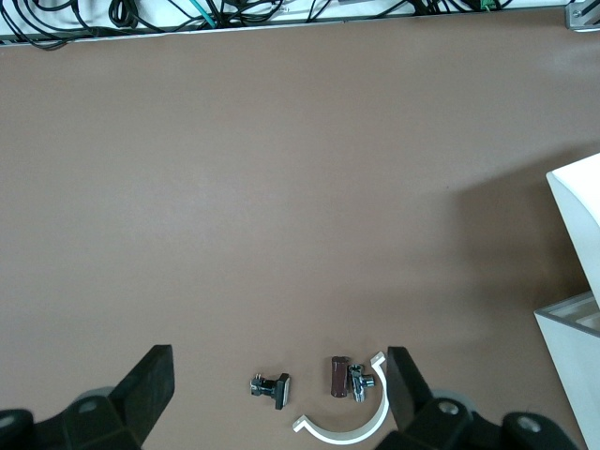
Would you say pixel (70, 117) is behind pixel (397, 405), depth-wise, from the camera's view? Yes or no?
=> Yes.
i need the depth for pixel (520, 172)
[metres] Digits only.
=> 0.618
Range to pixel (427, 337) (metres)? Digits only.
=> 0.624
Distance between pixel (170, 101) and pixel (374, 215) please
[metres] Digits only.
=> 0.409
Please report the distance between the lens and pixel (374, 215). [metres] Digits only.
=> 0.626
